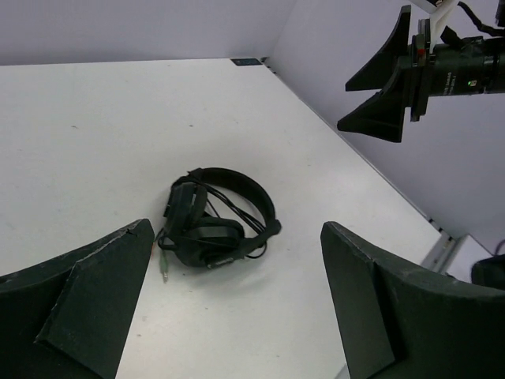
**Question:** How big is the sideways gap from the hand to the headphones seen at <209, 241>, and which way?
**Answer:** 4.2 cm to the left

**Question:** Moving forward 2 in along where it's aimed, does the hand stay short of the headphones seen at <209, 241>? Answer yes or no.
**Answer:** yes

